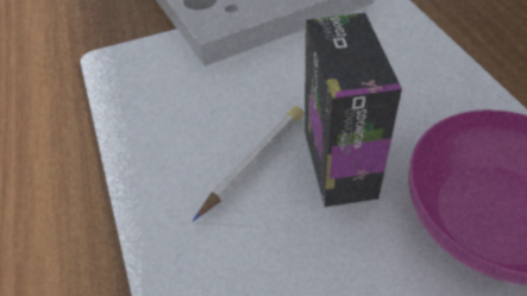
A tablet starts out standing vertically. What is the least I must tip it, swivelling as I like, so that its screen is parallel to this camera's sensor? 49 degrees.
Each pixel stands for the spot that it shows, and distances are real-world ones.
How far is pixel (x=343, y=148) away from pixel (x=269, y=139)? 6.9 centimetres.
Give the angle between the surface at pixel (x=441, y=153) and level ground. 43 degrees.
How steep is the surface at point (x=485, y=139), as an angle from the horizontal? 47 degrees.
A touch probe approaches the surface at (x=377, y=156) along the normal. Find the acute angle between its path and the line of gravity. 90 degrees.
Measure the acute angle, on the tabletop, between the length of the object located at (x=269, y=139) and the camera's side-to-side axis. 53 degrees.
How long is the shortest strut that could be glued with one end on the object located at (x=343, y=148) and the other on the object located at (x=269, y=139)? 0.7 centimetres.
